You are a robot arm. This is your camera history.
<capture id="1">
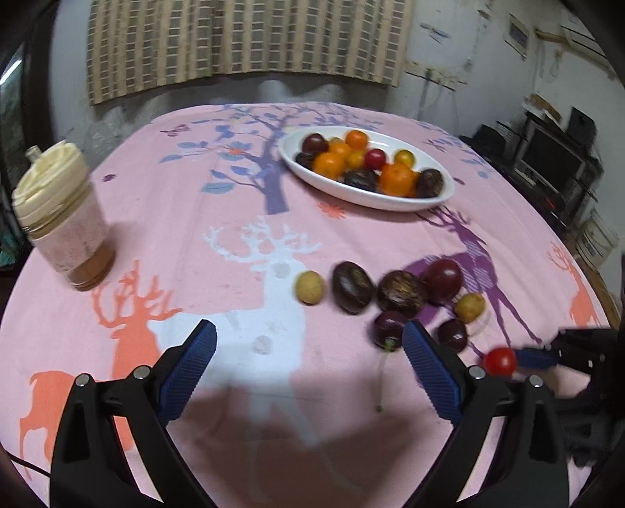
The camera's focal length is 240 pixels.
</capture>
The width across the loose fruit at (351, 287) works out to 4 cm.
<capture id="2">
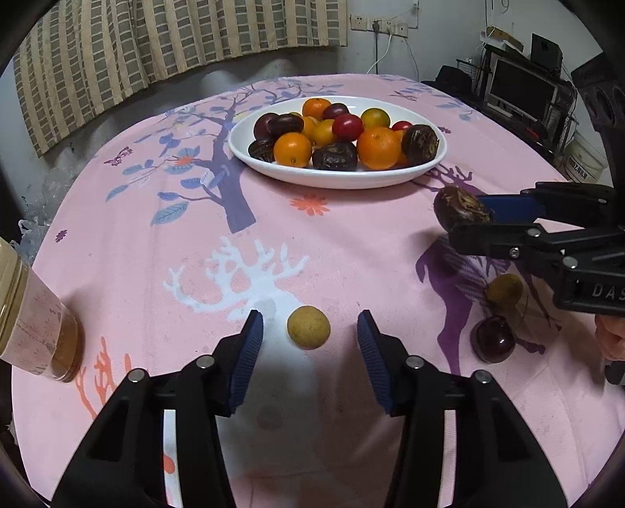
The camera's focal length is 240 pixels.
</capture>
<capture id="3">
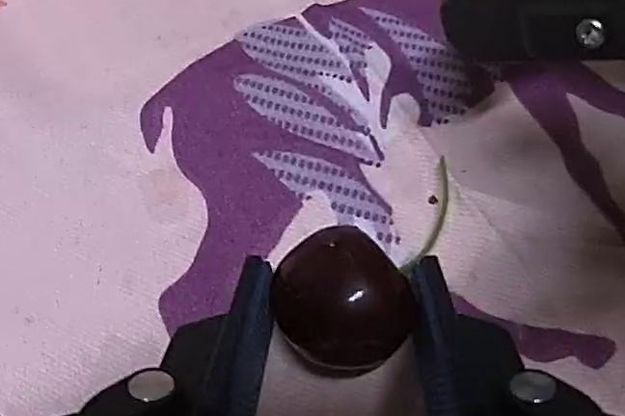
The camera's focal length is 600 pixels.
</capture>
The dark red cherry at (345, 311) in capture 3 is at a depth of 10 cm.
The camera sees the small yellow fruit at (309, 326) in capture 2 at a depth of 12 cm.
